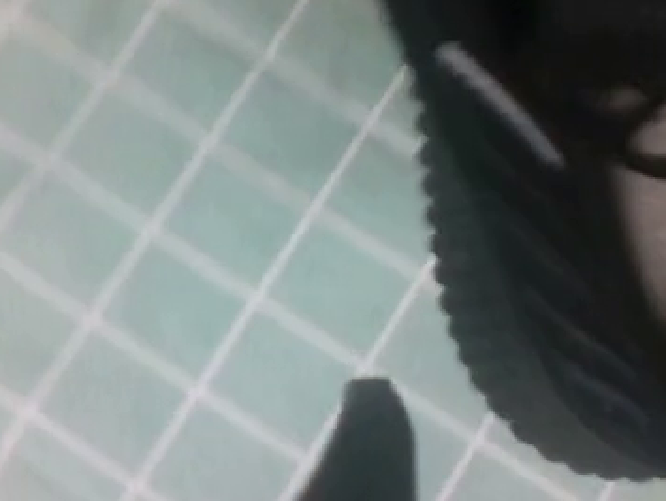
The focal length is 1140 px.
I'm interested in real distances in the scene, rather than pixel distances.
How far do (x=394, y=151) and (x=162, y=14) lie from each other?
0.11 meters

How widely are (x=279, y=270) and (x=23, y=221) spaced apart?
0.10 metres

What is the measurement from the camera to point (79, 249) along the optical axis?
0.44 m

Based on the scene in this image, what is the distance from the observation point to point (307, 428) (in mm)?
424

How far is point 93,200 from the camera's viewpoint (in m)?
0.44

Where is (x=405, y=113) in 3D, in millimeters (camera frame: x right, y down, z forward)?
(28, -53, 445)

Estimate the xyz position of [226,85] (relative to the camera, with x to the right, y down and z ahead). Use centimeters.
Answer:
(-4.2, -6.5, 44.8)

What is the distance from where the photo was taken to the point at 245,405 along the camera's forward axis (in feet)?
1.40

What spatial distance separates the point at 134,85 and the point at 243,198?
0.06 m

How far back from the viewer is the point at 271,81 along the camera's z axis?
44.8 centimetres

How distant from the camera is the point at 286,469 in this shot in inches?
16.59

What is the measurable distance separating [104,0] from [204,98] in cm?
5.7

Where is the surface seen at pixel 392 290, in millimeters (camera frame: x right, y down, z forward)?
(23, 15, 433)

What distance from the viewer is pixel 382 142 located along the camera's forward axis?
0.44 metres

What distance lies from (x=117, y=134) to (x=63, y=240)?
0.05m

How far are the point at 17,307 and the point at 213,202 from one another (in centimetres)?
8.4

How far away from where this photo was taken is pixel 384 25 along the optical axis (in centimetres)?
45.2

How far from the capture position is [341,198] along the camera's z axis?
440mm
